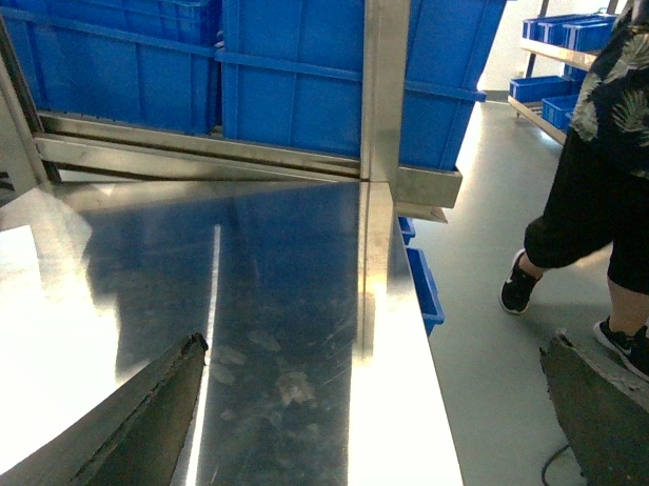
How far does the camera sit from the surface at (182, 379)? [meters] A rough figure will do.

0.09m or so.

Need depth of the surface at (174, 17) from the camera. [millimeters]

Somewhere near 763mm.

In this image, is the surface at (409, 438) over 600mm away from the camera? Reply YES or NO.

NO.

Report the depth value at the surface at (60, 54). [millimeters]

Roughly 805mm from the viewpoint.

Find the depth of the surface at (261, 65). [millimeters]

It's 735mm away.

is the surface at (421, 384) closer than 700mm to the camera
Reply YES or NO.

YES.

